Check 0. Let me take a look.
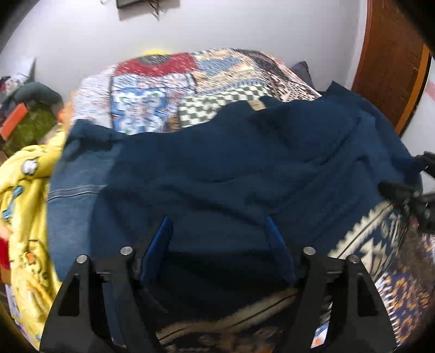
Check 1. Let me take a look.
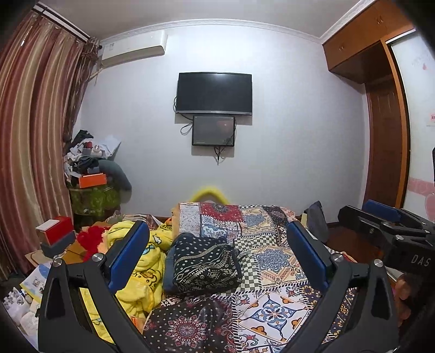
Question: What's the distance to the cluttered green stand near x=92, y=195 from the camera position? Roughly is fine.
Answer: 116 cm

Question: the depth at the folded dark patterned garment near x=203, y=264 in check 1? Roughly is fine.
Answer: 42 cm

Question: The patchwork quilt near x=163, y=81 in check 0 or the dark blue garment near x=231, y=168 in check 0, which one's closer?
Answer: the dark blue garment

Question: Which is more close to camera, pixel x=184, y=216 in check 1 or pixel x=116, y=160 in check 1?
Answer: pixel x=184, y=216 in check 1

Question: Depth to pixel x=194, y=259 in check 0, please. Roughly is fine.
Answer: 10 cm

